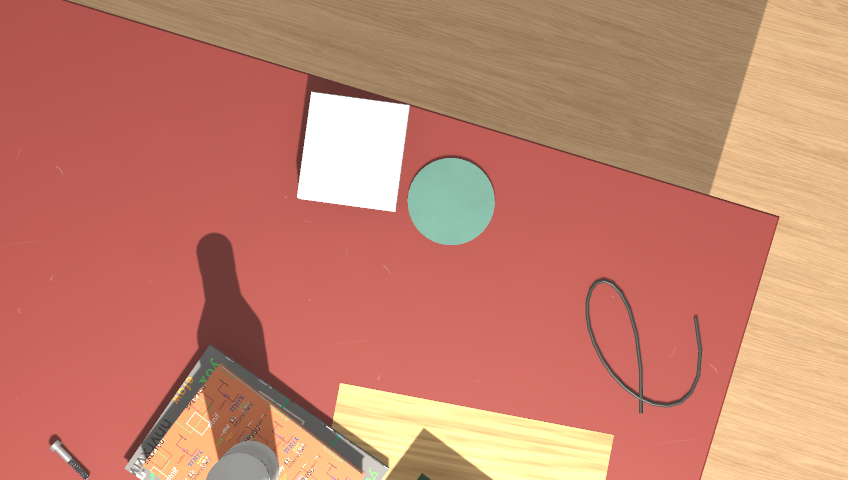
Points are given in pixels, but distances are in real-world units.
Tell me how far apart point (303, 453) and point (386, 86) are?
3.480ft

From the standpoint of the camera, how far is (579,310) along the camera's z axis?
182.7 cm

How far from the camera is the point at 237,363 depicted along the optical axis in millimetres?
1817

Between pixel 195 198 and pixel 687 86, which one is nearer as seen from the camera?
pixel 195 198

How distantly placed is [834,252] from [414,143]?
1125mm

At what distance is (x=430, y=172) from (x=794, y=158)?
1.08 m

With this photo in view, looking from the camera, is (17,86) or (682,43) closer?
(17,86)

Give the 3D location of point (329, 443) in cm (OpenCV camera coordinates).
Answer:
(-9.8, 21.1, 180.8)

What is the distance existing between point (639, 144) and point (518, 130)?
0.19 m

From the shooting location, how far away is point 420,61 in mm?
2735

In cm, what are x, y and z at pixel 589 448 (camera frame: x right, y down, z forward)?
(17.4, 21.9, 182.5)

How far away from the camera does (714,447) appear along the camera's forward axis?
273.0 cm

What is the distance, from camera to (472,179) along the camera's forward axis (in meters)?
1.82

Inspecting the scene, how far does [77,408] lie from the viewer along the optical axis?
182.3cm

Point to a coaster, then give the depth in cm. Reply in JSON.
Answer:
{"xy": [451, 201], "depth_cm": 182.3}

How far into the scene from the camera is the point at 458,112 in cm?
273.4

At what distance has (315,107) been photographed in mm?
1783
